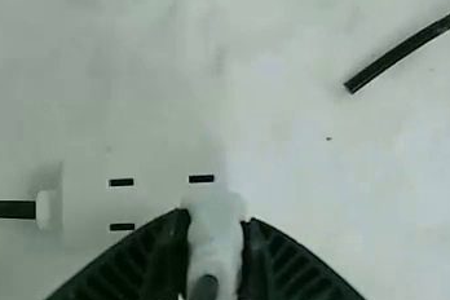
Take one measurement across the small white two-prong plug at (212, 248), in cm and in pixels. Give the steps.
Physical span ≈ 1.2 cm
Endpoints: (189, 249), (244, 247)
Span in the image = √((244 − 189)² + (249 − 247)²) = 55 px
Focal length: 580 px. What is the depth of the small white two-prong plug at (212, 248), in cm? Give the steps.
Distance = focal length × physical span ÷ span in the image = 580 × 1.2 ÷ 55 = 12.7 cm
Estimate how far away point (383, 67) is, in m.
0.18
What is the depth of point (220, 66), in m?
0.18
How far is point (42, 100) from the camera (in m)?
0.18
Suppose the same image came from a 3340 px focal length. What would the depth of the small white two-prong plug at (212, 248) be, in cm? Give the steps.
Distance = focal length × physical span ÷ span in the image = 3340 × 1.2 ÷ 55 = 72.9 cm
